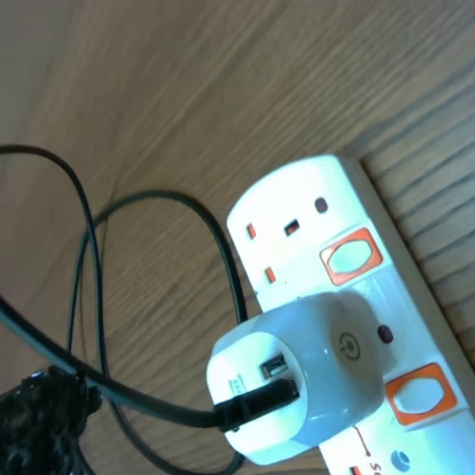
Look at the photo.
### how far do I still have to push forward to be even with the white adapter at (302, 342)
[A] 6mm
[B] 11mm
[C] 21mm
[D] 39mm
D

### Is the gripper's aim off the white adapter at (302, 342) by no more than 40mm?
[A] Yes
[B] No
A

